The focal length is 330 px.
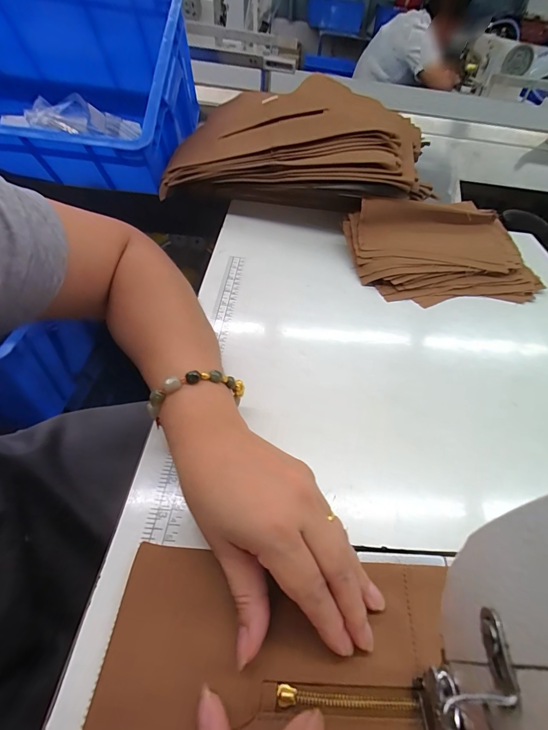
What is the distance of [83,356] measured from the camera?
744mm

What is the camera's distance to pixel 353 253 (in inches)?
17.78

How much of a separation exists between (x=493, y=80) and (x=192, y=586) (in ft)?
5.210

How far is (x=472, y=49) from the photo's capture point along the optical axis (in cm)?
143.4

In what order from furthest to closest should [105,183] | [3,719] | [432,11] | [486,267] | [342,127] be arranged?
[432,11] → [105,183] → [342,127] → [486,267] → [3,719]

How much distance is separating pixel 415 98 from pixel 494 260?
1006mm

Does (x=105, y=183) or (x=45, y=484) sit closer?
(x=45, y=484)

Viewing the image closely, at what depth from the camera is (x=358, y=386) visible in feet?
1.711

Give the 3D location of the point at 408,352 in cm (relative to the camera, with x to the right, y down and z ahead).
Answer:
(19.5, -1.8, 45.7)

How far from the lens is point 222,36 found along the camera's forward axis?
1.035 meters

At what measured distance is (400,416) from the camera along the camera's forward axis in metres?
0.510

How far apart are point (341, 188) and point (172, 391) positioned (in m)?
0.434

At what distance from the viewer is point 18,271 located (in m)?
0.236

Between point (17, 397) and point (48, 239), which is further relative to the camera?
point (17, 397)

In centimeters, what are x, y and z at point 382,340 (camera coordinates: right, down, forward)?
(16.0, -3.6, 46.4)

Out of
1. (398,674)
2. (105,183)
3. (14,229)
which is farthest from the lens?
(105,183)

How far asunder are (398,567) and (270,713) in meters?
0.108

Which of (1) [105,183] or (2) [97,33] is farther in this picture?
(2) [97,33]

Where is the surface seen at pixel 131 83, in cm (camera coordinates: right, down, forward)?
(-29.2, -58.6, 70.2)

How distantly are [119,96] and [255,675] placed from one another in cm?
97.6

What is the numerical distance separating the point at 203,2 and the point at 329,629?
1.924 meters

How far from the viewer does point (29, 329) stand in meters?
0.561

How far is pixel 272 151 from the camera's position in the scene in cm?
47.9
